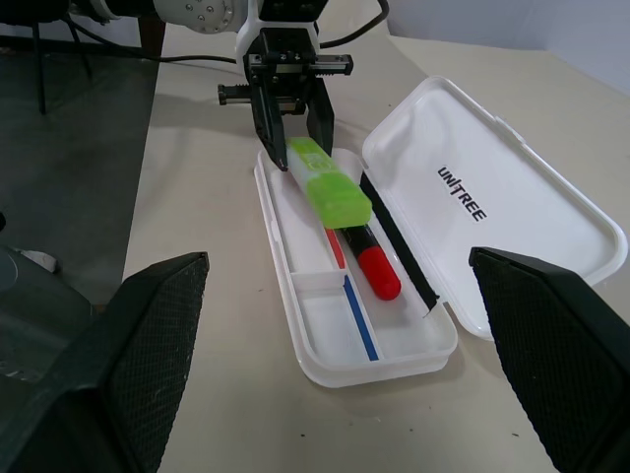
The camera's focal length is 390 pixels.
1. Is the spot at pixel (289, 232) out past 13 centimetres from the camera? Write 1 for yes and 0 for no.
1
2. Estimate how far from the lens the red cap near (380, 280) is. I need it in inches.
Around 9.1 inches.
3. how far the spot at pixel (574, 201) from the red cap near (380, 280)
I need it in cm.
Around 10.7 centimetres.
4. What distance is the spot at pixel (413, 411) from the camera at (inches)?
Around 7.5 inches.
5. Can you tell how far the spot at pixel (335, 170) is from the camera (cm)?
Around 23.6 centimetres.
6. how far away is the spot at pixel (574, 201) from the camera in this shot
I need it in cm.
Around 19.2 centimetres.
